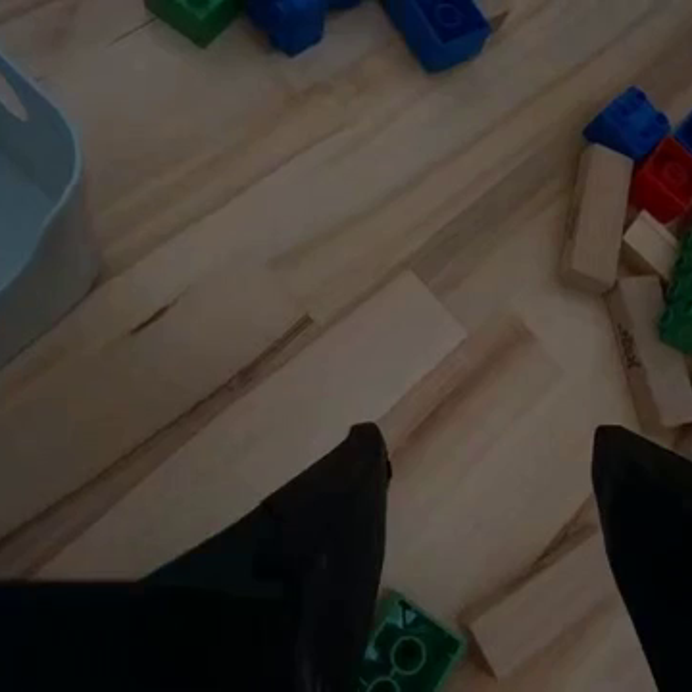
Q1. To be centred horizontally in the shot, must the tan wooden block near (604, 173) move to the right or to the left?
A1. Left.

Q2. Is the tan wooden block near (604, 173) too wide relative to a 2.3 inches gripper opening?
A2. No.

